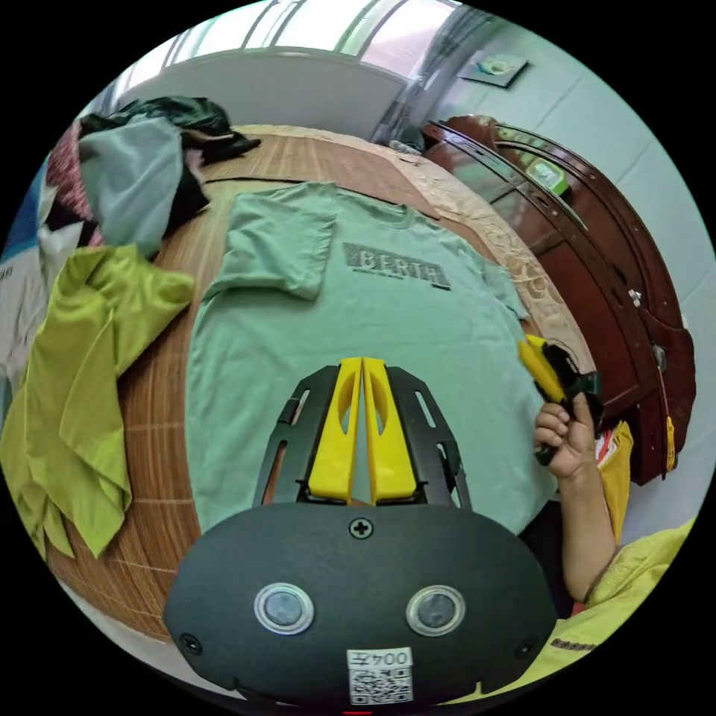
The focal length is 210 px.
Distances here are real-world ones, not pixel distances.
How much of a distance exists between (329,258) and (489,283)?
18.83 inches

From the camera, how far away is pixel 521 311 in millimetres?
543

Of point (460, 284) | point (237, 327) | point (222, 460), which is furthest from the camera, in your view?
point (460, 284)

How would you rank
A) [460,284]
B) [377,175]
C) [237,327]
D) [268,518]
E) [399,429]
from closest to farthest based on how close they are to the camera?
[268,518], [399,429], [237,327], [460,284], [377,175]

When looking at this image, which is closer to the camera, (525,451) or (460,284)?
(525,451)

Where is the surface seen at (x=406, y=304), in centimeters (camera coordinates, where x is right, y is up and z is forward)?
(7.5, 10.1, 35.2)

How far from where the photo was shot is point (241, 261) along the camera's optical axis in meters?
0.25

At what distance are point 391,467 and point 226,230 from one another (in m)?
0.44

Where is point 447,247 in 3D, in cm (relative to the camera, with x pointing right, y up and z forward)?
(24.7, 33.3, 52.8)

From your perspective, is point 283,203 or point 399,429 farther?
point 283,203

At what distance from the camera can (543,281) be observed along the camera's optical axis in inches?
25.03

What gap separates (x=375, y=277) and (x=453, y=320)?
0.17 metres

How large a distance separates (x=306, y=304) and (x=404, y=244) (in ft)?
1.03

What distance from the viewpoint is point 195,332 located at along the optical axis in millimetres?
205

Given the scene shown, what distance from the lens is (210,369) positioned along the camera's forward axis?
20.0 centimetres

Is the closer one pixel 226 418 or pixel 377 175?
pixel 226 418

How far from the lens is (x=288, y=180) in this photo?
412 mm

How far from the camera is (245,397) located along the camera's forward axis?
20.5 centimetres

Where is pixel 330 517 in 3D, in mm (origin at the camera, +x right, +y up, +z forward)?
(-9, -42, 48)

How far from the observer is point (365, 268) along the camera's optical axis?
1.162 feet

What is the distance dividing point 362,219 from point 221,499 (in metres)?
0.56

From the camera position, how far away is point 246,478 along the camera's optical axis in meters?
0.17

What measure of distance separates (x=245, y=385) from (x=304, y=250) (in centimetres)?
24.2
